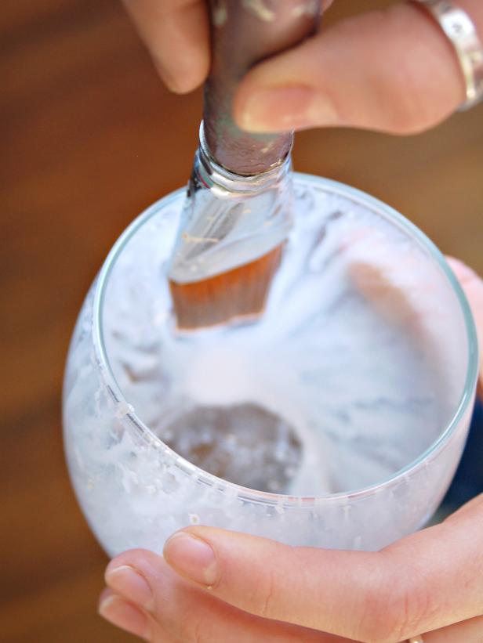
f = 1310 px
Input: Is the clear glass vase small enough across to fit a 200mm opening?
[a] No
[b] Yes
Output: [b]
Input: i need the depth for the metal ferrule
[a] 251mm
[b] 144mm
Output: [a]
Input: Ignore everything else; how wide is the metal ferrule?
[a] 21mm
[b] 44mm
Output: [a]
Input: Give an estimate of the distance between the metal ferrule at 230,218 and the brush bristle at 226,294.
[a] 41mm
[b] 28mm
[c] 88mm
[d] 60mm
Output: [a]
